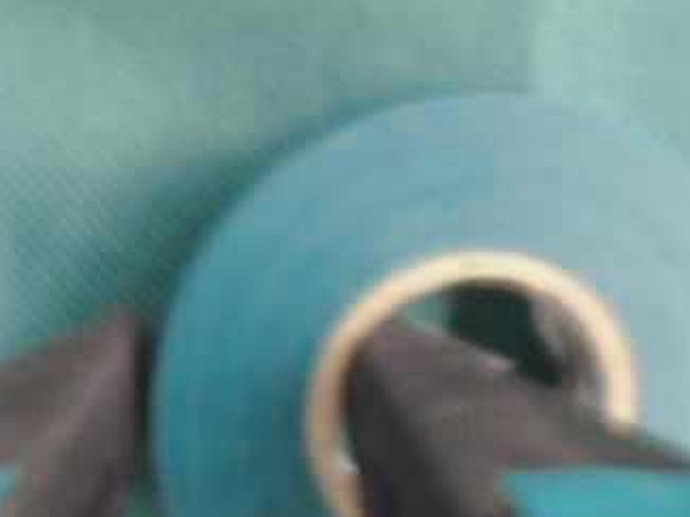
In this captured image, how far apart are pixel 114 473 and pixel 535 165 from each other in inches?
2.23

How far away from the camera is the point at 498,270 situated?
0.150 m

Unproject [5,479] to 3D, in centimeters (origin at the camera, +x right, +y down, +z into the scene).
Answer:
(-2.3, 1.5, 9.2)

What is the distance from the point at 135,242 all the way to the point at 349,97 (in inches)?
1.21

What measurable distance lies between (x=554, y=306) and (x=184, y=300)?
43 millimetres

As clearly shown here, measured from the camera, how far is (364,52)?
16.3 centimetres

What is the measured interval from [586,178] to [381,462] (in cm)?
4.3

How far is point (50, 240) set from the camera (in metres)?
0.158

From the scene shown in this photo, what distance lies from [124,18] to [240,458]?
52 millimetres

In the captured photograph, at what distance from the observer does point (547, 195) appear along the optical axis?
0.501 ft

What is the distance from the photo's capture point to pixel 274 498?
5.89 inches

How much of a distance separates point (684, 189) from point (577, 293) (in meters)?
0.017

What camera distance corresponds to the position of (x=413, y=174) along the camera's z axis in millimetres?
150

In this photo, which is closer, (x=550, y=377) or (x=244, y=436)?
(x=244, y=436)

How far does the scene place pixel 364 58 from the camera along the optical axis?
16.3cm

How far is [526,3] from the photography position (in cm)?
16.5

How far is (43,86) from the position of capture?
0.156 m

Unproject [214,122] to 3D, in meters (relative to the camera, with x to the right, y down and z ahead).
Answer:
(-0.015, -0.016, 0.160)

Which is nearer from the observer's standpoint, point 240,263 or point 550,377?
point 240,263

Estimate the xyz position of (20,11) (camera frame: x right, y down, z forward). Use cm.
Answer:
(-3.7, -2.8, 15.4)
